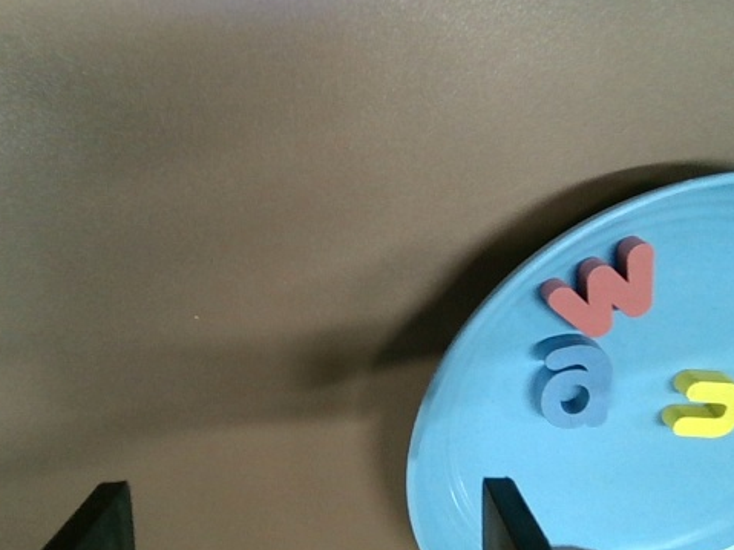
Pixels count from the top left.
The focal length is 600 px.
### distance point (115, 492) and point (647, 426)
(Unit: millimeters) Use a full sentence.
The 3D distance between point (115, 492) and point (647, 426) comes to 183 mm.

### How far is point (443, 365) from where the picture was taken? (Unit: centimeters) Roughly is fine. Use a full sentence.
The estimated depth of point (443, 365) from the camera is 18 cm.

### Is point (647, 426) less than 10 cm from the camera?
no

